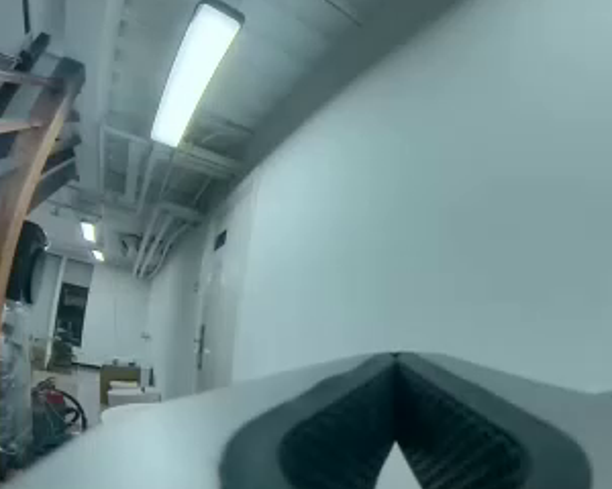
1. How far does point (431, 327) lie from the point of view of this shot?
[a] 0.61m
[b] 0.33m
a
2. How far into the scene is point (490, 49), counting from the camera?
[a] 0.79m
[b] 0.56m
b
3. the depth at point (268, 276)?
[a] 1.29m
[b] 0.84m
a
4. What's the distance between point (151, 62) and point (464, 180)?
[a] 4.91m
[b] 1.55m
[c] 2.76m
b
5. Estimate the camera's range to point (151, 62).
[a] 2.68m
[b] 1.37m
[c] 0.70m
b
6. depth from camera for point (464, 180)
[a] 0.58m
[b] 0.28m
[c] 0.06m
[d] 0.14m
a
